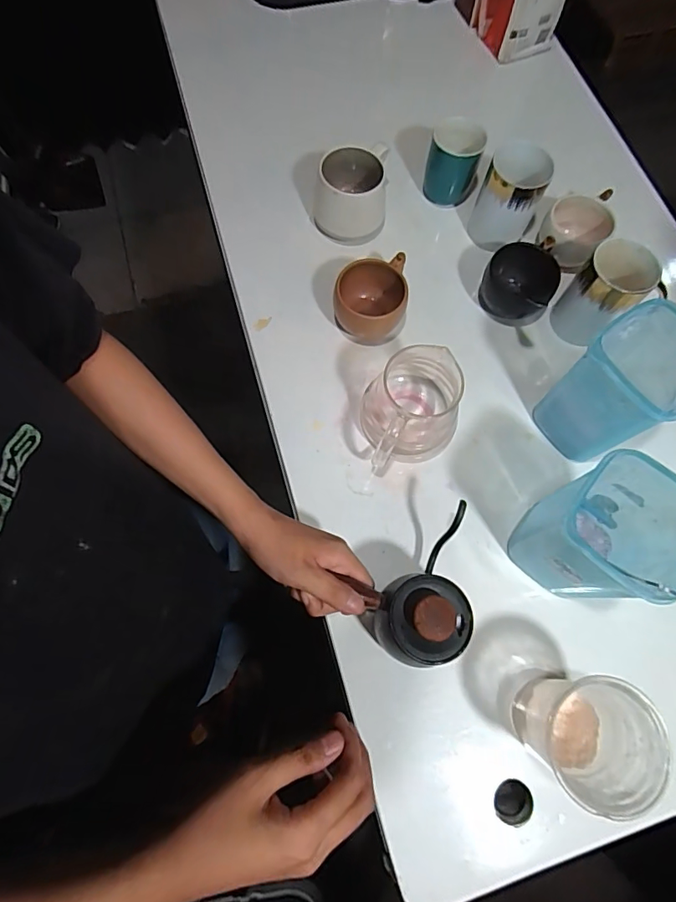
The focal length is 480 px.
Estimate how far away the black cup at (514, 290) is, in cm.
56.7
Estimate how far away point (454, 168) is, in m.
0.579
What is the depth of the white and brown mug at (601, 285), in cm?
54.2
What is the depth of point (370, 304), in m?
0.520
